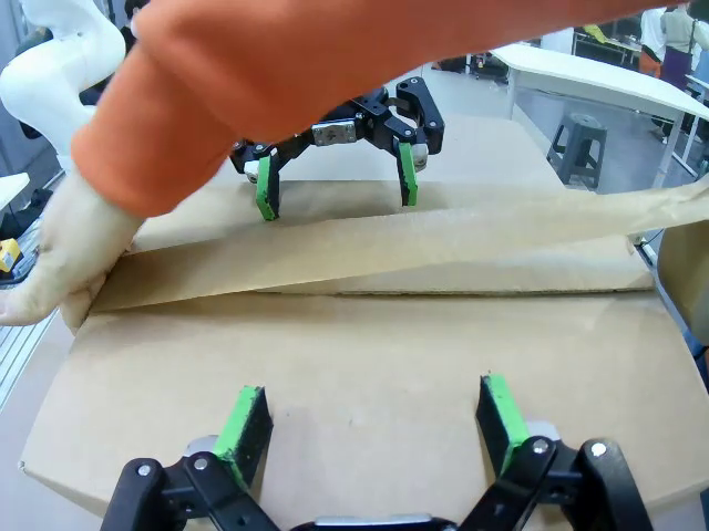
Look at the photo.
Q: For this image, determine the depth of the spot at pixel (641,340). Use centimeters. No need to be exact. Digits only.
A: 17
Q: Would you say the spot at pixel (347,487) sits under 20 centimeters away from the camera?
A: Yes
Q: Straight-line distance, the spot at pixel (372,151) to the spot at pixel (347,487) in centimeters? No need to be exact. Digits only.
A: 52
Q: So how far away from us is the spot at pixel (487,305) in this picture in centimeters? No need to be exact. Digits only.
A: 19
